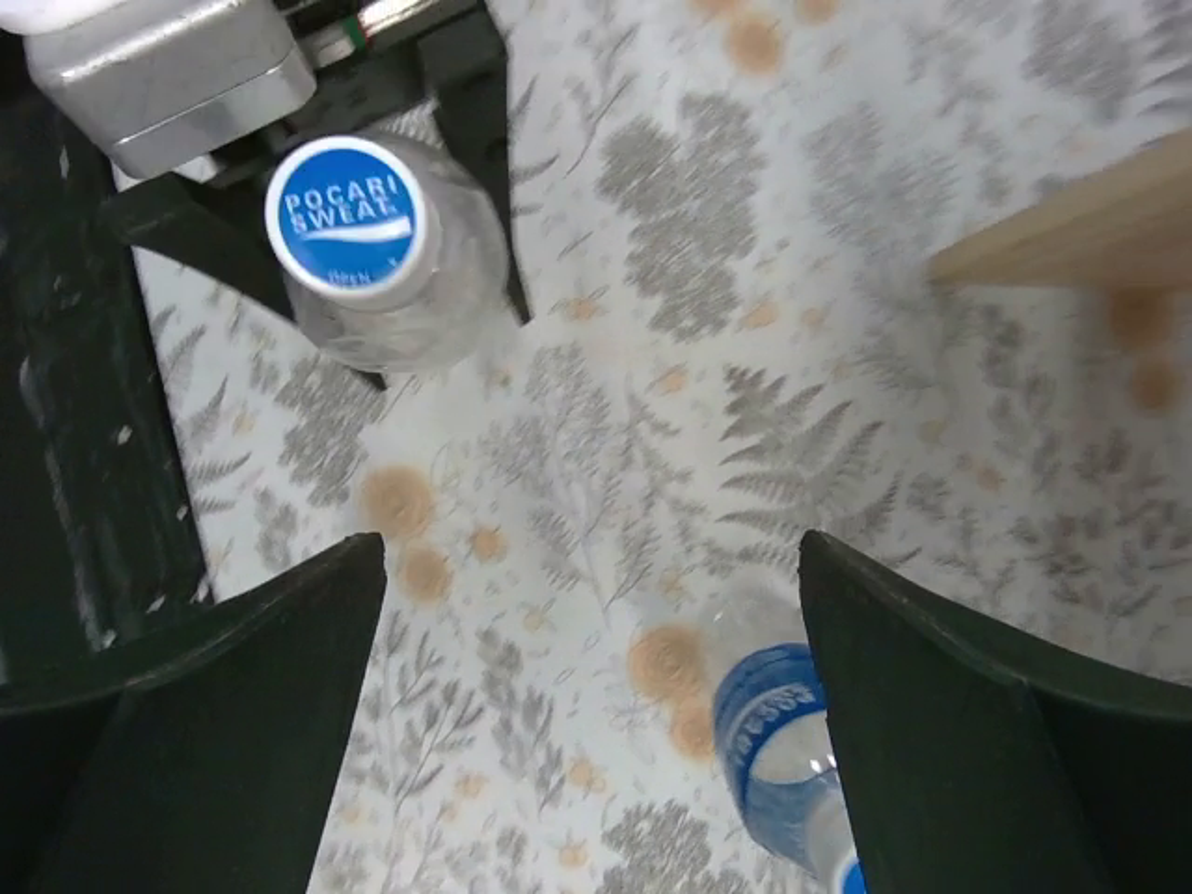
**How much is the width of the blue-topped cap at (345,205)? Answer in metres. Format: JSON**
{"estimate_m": 0.028}

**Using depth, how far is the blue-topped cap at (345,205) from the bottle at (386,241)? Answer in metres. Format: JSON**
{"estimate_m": 0.009}

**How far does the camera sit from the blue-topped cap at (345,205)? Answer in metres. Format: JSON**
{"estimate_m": 0.131}

